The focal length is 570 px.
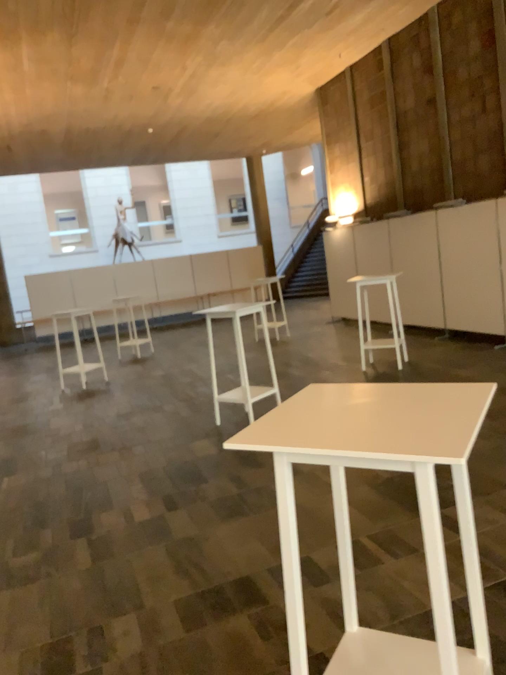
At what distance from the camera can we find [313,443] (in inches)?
53.9

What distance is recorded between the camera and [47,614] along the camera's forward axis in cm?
285

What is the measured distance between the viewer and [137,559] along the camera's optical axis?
326 cm

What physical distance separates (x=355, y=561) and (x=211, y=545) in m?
0.87

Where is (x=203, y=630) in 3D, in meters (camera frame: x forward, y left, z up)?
(2.57, 0.22, -1.36)

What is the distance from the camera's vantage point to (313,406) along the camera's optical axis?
1661mm

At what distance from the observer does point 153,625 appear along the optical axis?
2658 millimetres

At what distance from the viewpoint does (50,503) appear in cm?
425

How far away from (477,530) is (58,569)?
2.34m

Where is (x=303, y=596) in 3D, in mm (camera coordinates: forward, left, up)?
(2549, -230, -1194)

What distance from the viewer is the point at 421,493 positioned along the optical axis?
4.36 ft

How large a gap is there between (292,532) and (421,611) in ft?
4.55

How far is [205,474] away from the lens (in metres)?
4.36

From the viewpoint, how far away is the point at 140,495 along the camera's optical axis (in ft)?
13.6

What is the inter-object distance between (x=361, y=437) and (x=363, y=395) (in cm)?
30

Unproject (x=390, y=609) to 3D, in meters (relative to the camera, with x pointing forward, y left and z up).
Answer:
(2.51, -0.61, -1.24)
